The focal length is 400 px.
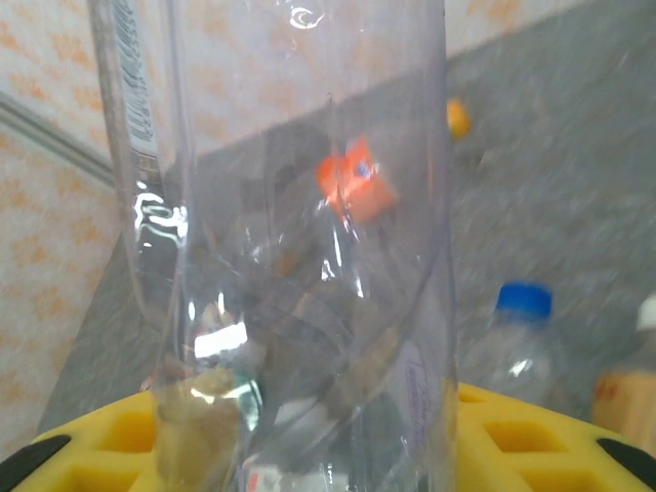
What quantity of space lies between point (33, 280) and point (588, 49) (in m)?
0.815

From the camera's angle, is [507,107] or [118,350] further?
[118,350]

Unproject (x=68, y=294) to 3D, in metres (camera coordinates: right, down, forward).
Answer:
(-0.464, 0.091, 0.698)

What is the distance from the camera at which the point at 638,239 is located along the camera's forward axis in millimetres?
254

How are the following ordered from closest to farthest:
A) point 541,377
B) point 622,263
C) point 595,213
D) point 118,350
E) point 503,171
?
1. point 541,377
2. point 622,263
3. point 595,213
4. point 503,171
5. point 118,350

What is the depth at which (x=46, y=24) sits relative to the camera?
499 millimetres

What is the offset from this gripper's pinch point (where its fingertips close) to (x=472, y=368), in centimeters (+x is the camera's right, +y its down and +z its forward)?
(9.6, 5.2, 18.2)

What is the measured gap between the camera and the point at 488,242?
31.2 cm

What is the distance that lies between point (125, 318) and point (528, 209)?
0.532m

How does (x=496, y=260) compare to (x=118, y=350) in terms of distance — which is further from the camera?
(x=118, y=350)

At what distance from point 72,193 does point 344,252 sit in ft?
2.444

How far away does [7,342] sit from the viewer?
2.035 ft

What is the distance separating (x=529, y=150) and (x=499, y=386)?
199mm

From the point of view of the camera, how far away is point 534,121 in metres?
0.337

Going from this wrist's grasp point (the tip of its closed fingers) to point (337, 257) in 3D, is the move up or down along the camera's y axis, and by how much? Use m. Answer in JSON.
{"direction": "up", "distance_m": 0.029}

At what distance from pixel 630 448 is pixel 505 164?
306 millimetres

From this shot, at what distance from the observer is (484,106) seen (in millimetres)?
376

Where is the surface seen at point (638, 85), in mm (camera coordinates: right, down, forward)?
(231, -119, 300)

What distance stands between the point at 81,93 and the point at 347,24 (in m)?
0.605

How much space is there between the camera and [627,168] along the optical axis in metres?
0.278

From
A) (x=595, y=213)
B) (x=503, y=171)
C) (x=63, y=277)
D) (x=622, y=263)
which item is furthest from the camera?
(x=63, y=277)

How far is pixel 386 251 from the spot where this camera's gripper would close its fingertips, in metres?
0.081

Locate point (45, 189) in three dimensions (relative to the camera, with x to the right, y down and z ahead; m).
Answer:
(-0.498, -0.093, 0.690)

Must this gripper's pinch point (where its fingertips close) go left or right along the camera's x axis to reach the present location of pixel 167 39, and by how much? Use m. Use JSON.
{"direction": "left", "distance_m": 0.058}

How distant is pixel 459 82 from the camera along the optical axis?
407mm

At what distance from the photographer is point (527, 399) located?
0.720 ft
